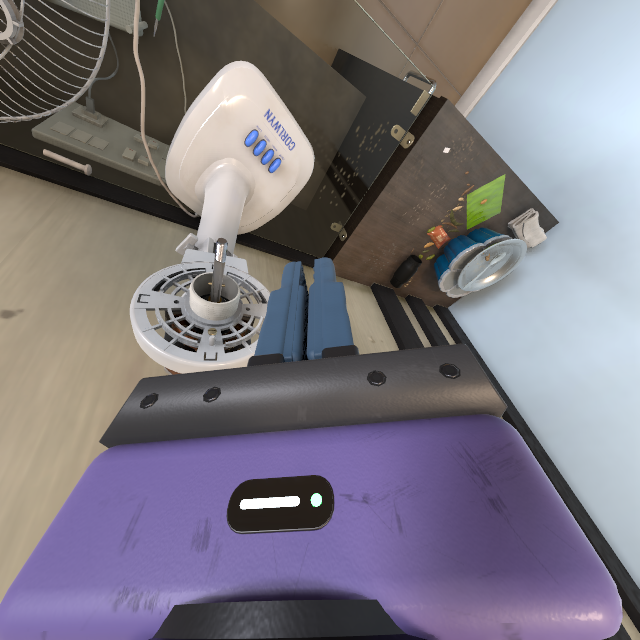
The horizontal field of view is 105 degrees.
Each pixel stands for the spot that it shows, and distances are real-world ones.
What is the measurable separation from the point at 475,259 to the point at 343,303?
0.67m

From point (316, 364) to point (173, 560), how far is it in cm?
4.5

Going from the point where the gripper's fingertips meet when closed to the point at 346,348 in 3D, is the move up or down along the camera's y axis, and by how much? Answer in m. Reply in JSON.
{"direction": "down", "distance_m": 0.034}

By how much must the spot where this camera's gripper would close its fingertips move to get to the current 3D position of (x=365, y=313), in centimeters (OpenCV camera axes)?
(12.7, 0.7, 50.5)

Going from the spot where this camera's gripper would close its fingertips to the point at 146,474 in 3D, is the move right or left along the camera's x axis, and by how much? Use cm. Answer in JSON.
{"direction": "left", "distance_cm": 3.1}

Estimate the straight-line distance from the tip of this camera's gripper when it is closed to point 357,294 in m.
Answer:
0.56

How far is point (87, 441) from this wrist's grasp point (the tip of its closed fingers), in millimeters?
280

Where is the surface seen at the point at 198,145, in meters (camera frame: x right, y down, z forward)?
(-0.195, -0.280, 0.395)

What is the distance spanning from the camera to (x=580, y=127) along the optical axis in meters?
0.71

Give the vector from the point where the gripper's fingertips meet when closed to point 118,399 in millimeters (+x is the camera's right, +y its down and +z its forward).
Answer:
(-219, 113, 122)

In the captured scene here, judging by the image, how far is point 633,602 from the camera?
0.47 m

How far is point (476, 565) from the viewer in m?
0.03

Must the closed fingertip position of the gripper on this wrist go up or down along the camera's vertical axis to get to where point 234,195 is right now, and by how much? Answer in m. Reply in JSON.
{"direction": "up", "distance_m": 0.178}

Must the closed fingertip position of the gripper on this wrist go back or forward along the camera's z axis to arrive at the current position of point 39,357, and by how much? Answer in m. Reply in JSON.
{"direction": "forward", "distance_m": 0.110}

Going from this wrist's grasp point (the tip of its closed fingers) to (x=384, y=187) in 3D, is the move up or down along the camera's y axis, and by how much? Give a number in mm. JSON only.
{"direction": "up", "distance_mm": 260}

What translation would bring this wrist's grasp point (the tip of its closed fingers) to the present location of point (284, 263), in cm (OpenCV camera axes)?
(-8.3, -11.5, 45.4)

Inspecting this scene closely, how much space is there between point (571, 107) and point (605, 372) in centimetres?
78.3

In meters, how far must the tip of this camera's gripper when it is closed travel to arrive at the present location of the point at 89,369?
0.29

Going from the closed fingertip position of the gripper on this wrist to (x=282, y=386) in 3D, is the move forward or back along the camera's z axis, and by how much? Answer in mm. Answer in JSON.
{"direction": "back", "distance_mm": 88}

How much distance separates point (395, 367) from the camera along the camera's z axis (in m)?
0.06
